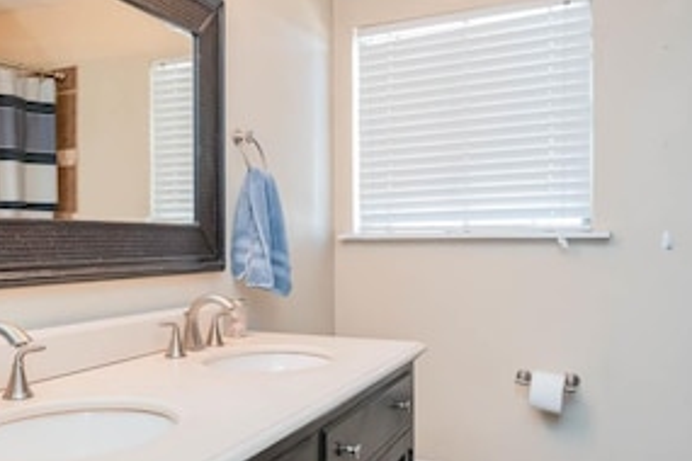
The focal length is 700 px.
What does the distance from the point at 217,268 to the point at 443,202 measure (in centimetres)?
104

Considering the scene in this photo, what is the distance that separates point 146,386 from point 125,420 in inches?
4.3

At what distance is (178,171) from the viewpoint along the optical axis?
177cm

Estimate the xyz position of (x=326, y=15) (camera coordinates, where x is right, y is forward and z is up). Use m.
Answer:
(-0.10, 2.76, 0.83)

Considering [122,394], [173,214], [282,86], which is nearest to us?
[122,394]

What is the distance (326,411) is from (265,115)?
1257 mm

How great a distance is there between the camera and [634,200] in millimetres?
2478

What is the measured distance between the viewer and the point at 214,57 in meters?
1.92

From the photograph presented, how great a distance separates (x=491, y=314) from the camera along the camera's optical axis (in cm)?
261

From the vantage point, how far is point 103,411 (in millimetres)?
1162

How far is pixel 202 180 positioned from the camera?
1866 mm

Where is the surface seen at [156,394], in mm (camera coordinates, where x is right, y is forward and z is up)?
(-341, 1204, -292)

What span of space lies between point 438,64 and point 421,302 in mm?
877

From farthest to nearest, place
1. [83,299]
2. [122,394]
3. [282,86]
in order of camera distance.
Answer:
[282,86] → [83,299] → [122,394]

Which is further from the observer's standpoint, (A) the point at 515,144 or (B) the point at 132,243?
(A) the point at 515,144

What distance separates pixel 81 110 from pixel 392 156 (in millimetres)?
1498

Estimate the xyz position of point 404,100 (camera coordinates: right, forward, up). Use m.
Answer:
(0.19, 2.73, 0.49)

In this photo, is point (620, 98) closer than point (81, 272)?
No

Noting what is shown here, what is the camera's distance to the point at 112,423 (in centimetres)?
116

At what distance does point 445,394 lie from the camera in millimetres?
2672

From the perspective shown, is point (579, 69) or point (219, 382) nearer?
point (219, 382)

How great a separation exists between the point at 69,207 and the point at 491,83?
5.57 feet

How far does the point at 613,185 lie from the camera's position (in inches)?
98.3
